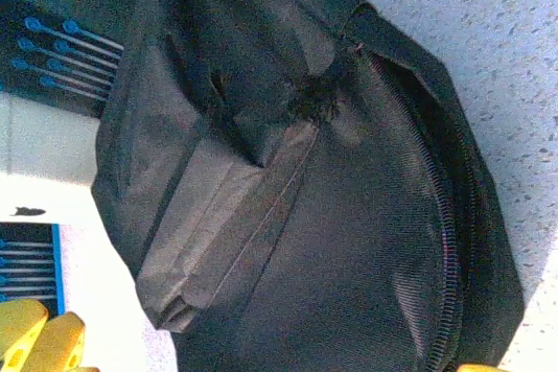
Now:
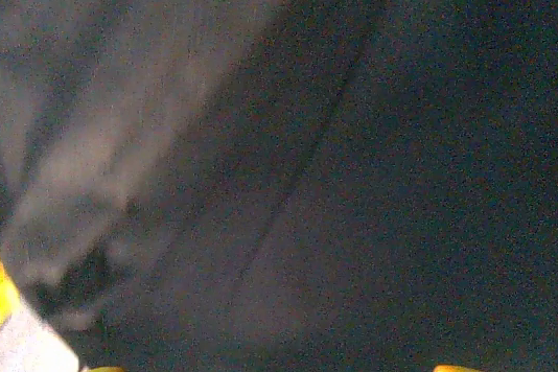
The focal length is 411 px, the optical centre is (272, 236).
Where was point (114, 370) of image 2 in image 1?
on the gripper
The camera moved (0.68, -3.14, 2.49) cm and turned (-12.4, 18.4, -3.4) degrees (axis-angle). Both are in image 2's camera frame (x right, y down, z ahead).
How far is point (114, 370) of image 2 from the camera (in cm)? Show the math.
Match in image 1: it moves with the camera, so can't triangulate
Depth ≈ 8.7 cm
